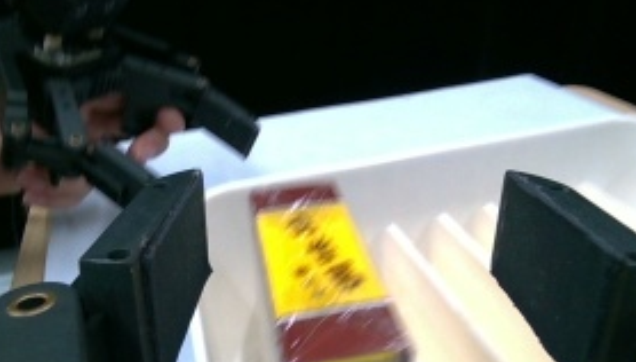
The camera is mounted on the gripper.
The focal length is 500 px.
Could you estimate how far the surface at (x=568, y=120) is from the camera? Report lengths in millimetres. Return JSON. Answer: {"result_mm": 453}
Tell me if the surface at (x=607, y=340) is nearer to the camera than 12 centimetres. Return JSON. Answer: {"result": true}
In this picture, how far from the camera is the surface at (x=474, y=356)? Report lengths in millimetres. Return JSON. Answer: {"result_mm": 170}
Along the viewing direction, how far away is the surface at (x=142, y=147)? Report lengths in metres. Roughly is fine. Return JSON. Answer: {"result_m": 0.29}
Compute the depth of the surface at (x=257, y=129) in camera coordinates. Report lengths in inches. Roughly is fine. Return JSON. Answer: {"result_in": 11}
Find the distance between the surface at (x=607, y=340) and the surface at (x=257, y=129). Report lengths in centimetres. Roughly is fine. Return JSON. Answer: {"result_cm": 23}
